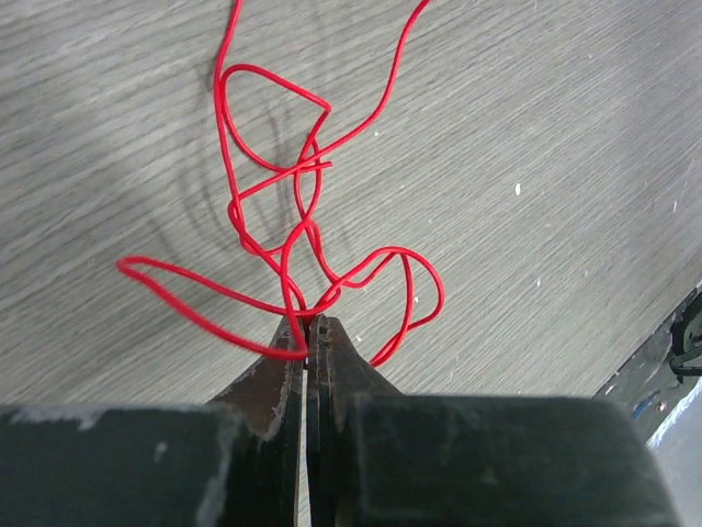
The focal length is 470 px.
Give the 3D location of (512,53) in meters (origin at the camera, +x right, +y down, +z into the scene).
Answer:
(0.074, -0.096, 0.221)

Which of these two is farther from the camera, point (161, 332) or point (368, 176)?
point (368, 176)

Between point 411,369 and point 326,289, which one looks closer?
point 326,289

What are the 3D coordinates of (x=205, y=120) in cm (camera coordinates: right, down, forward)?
(-4.6, -4.5, 14.7)

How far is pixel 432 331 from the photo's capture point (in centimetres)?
23.3

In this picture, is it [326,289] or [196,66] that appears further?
[326,289]

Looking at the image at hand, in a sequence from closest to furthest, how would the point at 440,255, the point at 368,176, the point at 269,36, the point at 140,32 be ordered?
the point at 140,32 < the point at 269,36 < the point at 368,176 < the point at 440,255

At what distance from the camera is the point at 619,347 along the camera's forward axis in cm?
35.9

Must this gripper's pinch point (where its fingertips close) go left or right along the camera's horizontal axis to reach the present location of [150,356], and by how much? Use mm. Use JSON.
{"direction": "left", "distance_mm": 55}

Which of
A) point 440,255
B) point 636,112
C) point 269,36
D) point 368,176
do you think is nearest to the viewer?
point 269,36

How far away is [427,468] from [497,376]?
0.857 ft

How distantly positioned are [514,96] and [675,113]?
16.7 centimetres

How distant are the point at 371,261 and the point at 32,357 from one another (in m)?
0.125

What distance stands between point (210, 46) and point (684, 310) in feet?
1.436

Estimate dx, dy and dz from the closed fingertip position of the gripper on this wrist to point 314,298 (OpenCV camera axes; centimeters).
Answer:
(-0.3, -0.5, 3.9)

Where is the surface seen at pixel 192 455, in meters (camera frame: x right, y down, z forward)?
(-0.010, 0.013, 0.031)

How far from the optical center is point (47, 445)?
30 millimetres

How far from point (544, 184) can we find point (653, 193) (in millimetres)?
126

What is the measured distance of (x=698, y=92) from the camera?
33.5cm

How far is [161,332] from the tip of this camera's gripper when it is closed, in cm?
5.1

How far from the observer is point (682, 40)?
1.005ft

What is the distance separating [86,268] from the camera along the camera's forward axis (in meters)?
0.136

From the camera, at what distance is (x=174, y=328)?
15.7cm

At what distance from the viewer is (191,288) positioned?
0.157m

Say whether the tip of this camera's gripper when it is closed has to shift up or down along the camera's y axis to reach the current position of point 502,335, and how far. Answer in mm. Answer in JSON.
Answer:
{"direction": "down", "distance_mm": 21}

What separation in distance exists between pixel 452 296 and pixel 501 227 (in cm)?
4.5

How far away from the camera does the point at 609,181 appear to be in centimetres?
29.6
